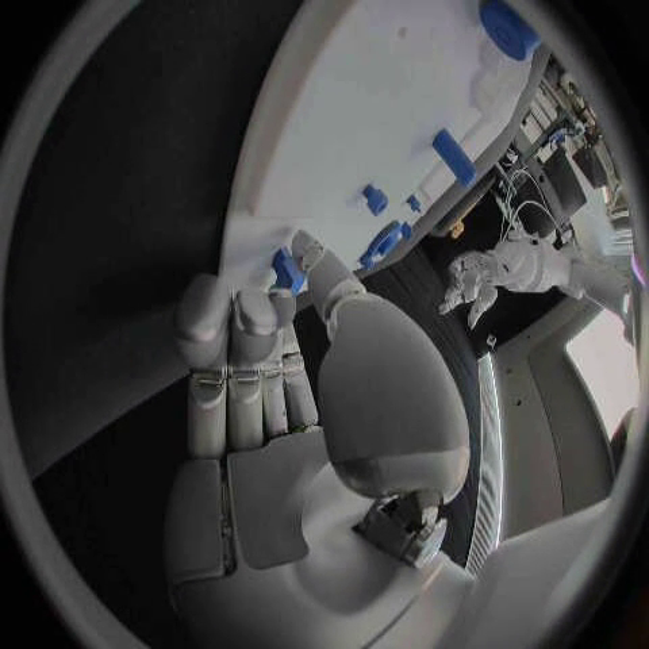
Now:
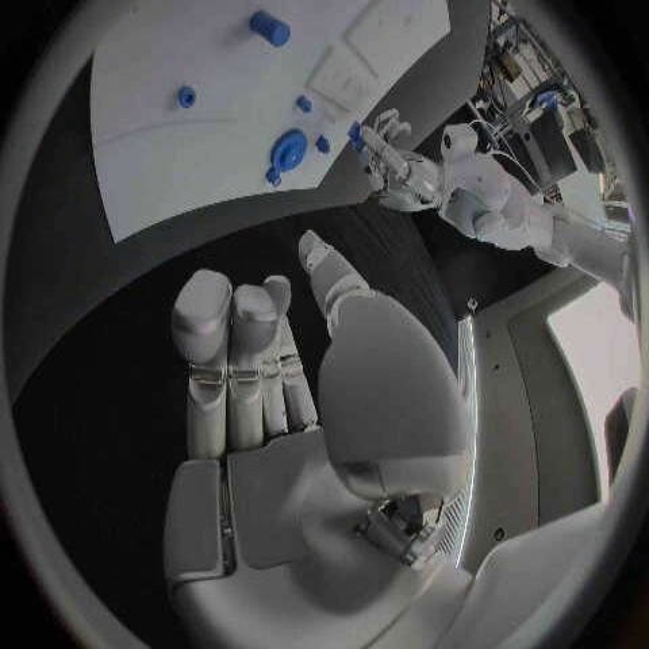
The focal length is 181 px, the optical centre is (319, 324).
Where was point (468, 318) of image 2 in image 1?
[488, 354]
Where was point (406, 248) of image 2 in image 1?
[427, 291]
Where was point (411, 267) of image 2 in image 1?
[433, 310]
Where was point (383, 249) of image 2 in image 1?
[408, 296]
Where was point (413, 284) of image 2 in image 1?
[436, 328]
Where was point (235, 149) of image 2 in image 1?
[355, 241]
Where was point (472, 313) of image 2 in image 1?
[491, 349]
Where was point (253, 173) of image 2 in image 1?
[353, 258]
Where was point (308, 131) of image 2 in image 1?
[400, 220]
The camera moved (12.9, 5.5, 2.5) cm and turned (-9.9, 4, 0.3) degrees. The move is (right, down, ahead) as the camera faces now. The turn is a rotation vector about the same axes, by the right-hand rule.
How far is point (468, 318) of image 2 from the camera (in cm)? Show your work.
Match in image 1: (488, 354)
Lens distortion: too large to triangulate
Depth: about 208.2 cm
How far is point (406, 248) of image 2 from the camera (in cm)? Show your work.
Match in image 1: (427, 291)
Lens distortion: too large to triangulate
Depth: about 174.4 cm
